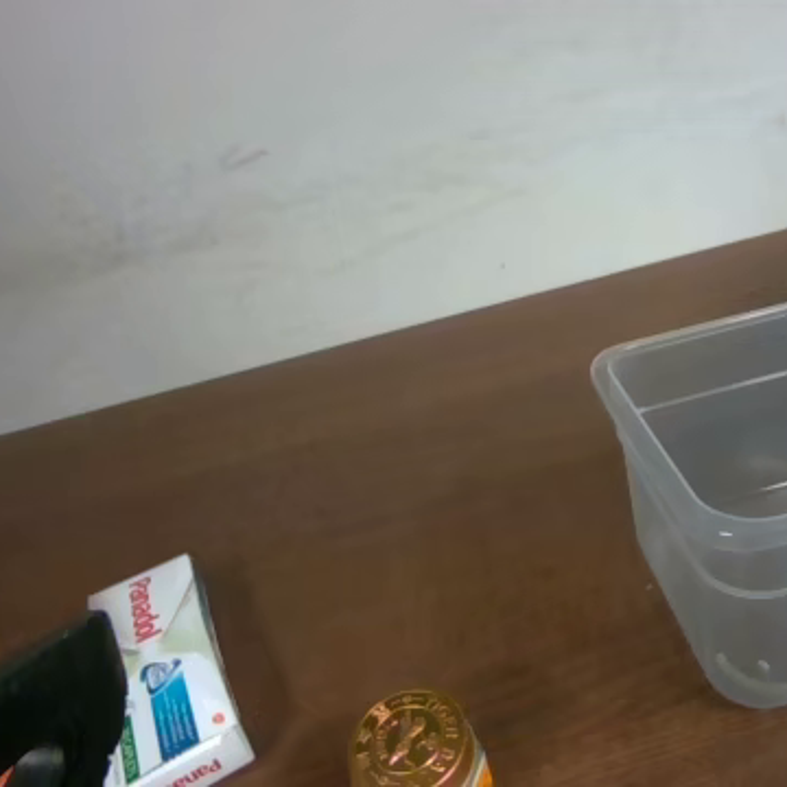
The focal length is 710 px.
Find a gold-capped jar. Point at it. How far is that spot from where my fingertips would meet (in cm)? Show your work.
Where the fingertips would meet: pixel (465, 646), depth ≈ 9.5 cm
Gold-capped jar: pixel (414, 746), depth ≈ 21.9 cm
Ahead = object depth − fingertip depth = 21.9 − 9.5 = 12.4 cm
Right of the fingertips ≈ -1.7 cm
Down from the fingertips ≈ 7.5 cm
Distance = √(ahead² + right² + down²) = √(12.4² + (-1.7)² + 7.5²) = 14.6 cm
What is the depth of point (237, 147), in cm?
54.5
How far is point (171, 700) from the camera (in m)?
0.281
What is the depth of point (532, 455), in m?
0.428
